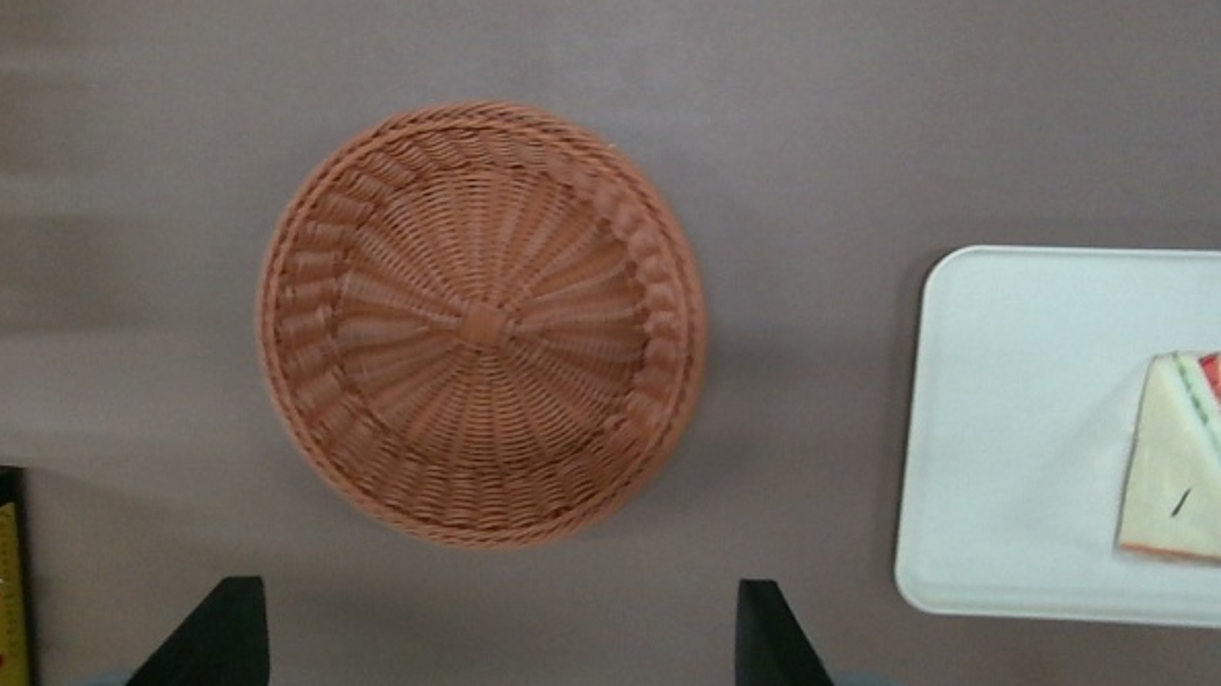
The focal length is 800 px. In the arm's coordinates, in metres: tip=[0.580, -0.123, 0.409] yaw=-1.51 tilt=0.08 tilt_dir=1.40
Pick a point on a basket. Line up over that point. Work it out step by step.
Basket: at (482, 301)
Spot straight below the gripper: (591, 326)
Offset right in the picture ≈ -0.074 m
Offset up in the picture ≈ 0.018 m
Picture right, in the arm's axes = (cos(yaw), sin(yaw)) = (cos(-1.51), sin(-1.51)) = (0.061, -0.998)
Picture up, in the arm's axes = (-sin(yaw), cos(yaw)) = (0.998, 0.061)
Move = offset right × picture right + offset up × picture up = -0.074 × (0.061, -0.998) + 0.018 × (0.998, 0.061) = (0.013, 0.075) m
Target = tip + move = (0.580, -0.123) + (0.013, 0.075) = (0.593, -0.048) m
Distance to move = √(0.013² + 0.075²) = 0.076 m
Lined up to begin with (within 0.02 m)? 0.076 ≥ 0.02, so no
